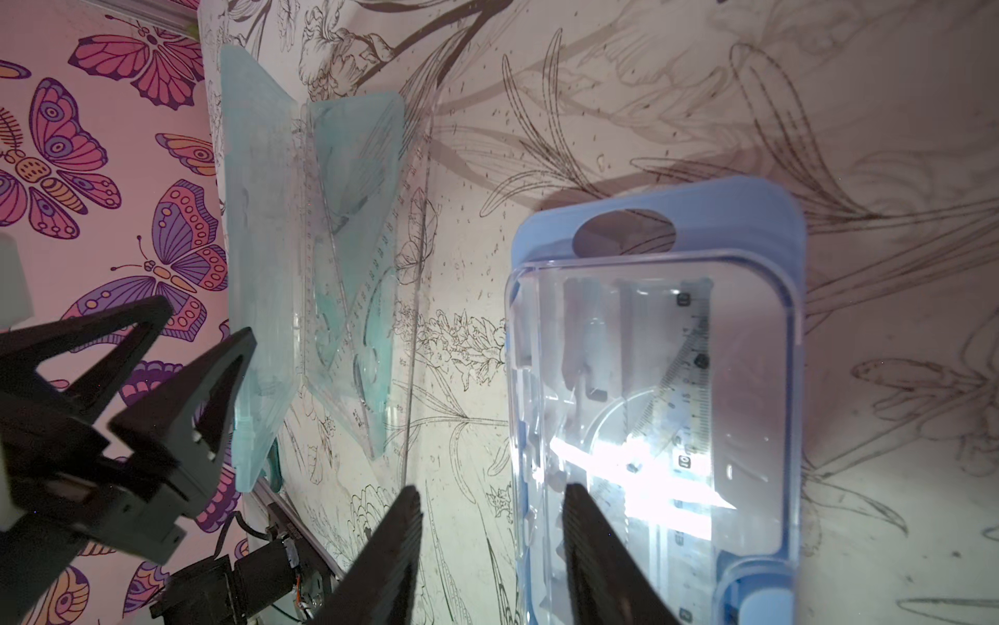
end effector move to the blue case near (x=653, y=346) (L/R, U/D, F/B) (centimeters)	right 6, up 2, forward 4
